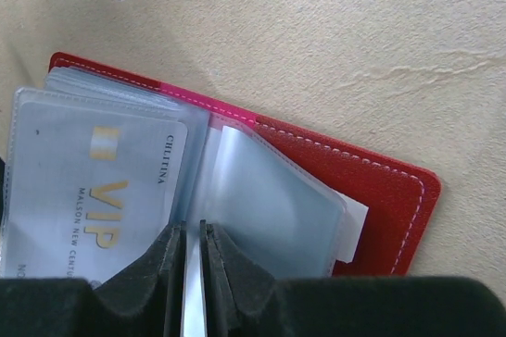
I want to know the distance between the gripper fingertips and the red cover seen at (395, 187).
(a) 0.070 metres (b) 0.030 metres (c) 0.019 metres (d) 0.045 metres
(a) 0.070 metres
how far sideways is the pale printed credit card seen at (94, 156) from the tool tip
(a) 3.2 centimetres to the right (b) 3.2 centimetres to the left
(b) 3.2 centimetres to the left
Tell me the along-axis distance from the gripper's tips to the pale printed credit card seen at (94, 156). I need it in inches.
0.4 inches
